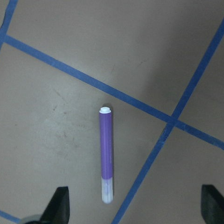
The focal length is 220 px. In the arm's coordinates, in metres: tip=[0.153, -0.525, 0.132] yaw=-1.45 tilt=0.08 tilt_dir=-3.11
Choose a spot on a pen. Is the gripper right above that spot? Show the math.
Pen: pixel (105, 154)
Spot straight below the gripper: (127, 135)
Error right in the picture: about -0.029 m
Error up in the picture: about -0.023 m
Picture right, in the arm's axes = (cos(yaw), sin(yaw)) = (cos(-1.45), sin(-1.45)) = (0.121, -0.993)
Picture up, in the arm's axes = (-sin(yaw), cos(yaw)) = (0.993, 0.121)
Move = error right * picture right + error up * picture up = -0.029 * (0.121, -0.993) + (-0.023) * (0.993, 0.121) = (-0.026, 0.026) m
New position = tip + move = (0.153, -0.525) + (-0.026, 0.026) = (0.127, -0.499) m
Length of the move = sqrt((-0.026)^2 + 0.026^2) = 0.037 m
Lined up (within 0.02 m)? 0.037 >= 0.02, so no
